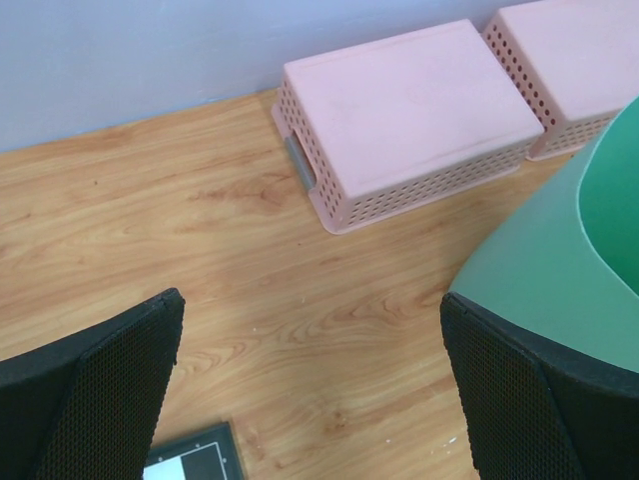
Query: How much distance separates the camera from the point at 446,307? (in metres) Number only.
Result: 0.146
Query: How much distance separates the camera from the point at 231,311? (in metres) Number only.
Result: 0.479
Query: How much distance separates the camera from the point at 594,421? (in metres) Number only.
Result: 0.069
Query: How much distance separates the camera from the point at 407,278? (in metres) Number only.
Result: 0.519
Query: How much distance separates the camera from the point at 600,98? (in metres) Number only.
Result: 0.549
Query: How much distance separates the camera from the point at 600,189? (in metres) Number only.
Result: 0.427
